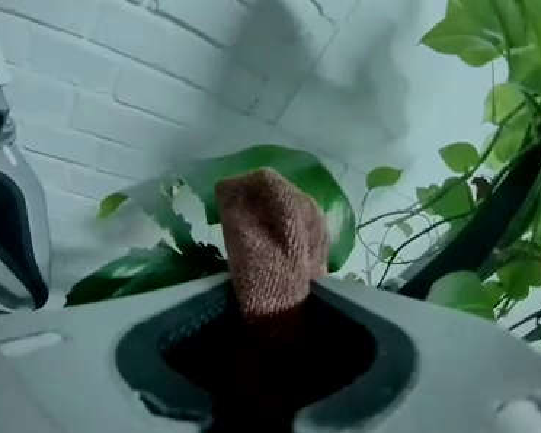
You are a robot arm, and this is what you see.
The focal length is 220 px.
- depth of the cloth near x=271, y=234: 9.5 cm
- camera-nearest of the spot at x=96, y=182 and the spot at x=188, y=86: the spot at x=188, y=86
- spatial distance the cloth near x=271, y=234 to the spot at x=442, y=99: 66.9 cm
